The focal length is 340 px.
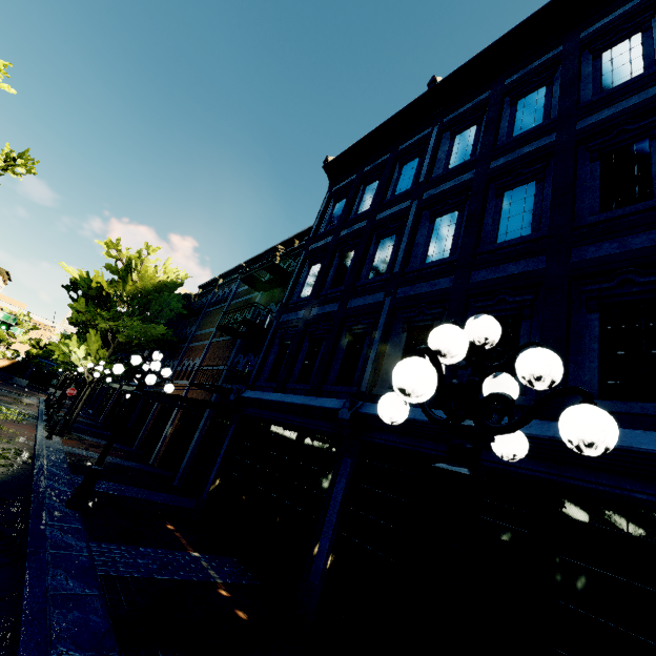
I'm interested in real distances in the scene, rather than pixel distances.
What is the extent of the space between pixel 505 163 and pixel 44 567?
10.5 meters

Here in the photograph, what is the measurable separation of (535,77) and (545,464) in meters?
8.67

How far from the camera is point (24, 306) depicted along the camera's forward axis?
5118 centimetres

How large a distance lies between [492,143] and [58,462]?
15201 millimetres

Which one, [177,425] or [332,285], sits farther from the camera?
[177,425]

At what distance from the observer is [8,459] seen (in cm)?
972

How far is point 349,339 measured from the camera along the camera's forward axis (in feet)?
27.5

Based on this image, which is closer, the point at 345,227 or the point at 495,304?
the point at 495,304

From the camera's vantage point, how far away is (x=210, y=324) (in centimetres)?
2069

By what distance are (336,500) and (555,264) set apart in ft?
17.9

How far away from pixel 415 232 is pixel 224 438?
804 centimetres

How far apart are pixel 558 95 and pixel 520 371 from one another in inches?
326

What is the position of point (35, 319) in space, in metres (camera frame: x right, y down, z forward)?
(-41.23, -1.29, 47.92)

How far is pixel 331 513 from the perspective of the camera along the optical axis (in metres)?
6.17

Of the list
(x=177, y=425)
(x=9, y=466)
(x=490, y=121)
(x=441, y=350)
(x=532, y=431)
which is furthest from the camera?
(x=177, y=425)

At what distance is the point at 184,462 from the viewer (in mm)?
13703

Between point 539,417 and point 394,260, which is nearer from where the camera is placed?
point 539,417

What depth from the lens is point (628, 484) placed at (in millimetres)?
3464

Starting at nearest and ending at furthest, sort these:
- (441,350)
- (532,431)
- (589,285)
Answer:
(441,350) → (532,431) → (589,285)

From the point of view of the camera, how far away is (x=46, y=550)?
17.0ft

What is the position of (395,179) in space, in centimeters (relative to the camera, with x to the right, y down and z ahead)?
(214, -467, 1051)

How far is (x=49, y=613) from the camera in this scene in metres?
3.86

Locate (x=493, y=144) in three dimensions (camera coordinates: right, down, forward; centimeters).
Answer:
(383, -423, 770)
